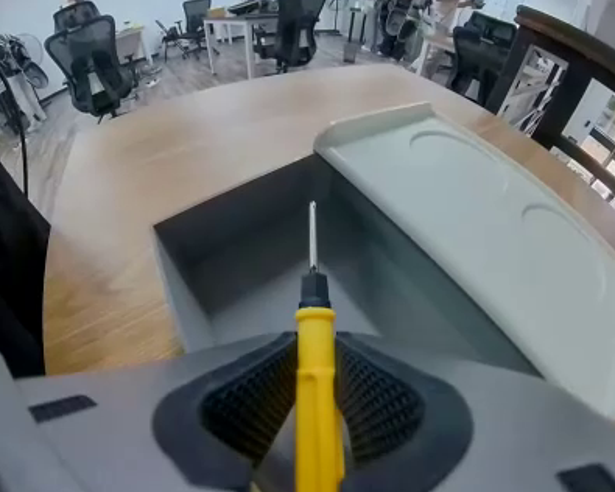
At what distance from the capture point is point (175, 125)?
302mm

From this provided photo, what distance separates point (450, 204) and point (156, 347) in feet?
0.702

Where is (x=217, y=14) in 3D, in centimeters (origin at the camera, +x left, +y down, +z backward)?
(104.1, -251.8, -178.4)

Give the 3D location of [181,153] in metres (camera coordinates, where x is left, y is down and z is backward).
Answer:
(0.160, -0.113, -0.260)

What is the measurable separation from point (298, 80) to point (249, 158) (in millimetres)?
298

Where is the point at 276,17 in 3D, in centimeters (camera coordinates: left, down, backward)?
(30.8, -207.5, -156.3)

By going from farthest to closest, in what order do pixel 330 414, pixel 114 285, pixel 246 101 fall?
pixel 246 101
pixel 114 285
pixel 330 414

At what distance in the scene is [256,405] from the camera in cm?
7.5

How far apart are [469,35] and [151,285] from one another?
2.084 m

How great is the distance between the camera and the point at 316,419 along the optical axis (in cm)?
9.2

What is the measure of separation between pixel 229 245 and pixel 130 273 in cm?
8.9

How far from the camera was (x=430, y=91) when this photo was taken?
44.2 cm

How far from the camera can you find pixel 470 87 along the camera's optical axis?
4.501ft

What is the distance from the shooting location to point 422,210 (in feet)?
0.419

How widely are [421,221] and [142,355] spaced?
0.648 ft

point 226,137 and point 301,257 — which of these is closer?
point 301,257

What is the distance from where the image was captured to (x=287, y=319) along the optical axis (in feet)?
0.516

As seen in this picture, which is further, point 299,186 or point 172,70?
point 172,70

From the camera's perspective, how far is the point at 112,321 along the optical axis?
14.7 centimetres

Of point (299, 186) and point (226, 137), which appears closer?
point (299, 186)

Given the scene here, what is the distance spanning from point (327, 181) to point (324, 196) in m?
0.017

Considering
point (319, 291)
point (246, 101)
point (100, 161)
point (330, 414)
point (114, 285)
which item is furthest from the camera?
point (246, 101)

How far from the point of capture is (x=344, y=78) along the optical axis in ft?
1.455
